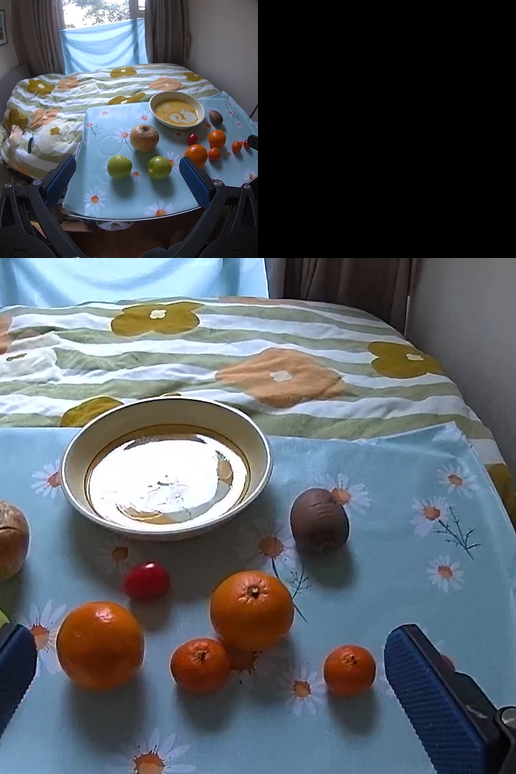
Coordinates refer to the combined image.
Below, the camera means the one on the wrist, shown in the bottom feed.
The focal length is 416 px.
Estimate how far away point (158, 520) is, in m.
0.37
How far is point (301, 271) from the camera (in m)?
1.34
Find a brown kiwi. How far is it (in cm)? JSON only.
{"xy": [318, 522], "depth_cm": 32.8}
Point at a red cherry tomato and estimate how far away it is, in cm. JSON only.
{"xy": [148, 581], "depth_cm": 30.3}
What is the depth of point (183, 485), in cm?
39.6
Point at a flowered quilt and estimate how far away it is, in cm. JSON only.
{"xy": [139, 355], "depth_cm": 98.5}
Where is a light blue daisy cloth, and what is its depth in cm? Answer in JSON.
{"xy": [241, 760], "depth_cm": 23.2}
